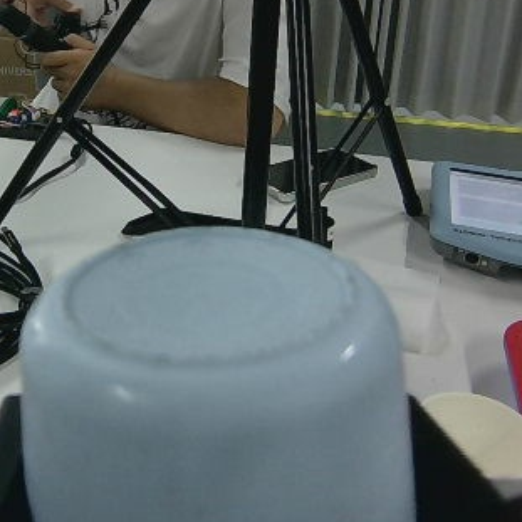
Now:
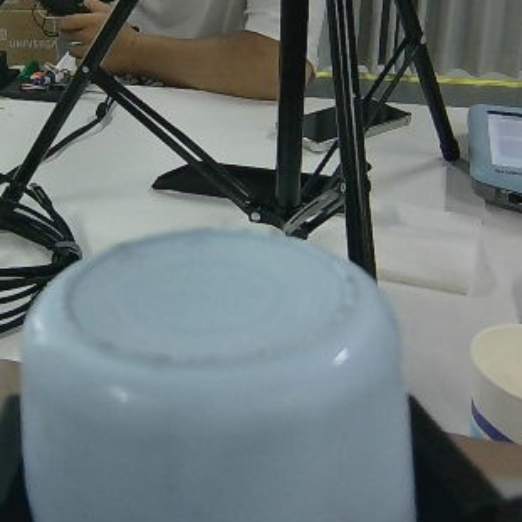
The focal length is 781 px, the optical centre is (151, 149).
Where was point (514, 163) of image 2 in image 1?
[472, 223]
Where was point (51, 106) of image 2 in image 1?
[27, 146]
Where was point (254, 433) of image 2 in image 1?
moved
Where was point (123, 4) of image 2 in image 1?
[102, 52]
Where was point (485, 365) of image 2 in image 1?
hidden
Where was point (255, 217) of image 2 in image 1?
hidden
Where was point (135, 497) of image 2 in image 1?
moved
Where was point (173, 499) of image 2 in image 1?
moved
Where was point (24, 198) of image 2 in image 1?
out of view
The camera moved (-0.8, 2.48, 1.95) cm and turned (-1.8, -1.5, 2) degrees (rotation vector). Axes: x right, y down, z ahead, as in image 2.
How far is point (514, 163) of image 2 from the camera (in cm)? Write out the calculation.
Match in image 1: (472, 223)
Lens distortion: small
With the camera's turn undone = (472, 223) rotated by (1.8, 1.5, -2) degrees = (497, 187)
Shift in y = 187 - 163 = 24 px
Pixels from centre = 187 - 149 = 38 px
Depth = (focal length · move down - pixels from centre · move ahead) / shift = (781 · 2.48 - 38 · 1.95) / 24 = (1936.88 - 74.1) / 24 = 1862.78 / 24 = 77.6 cm
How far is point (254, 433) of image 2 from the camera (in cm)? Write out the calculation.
Match in image 1: it moved, so can't triangulate
Estimated depth ≈ 9.4 cm
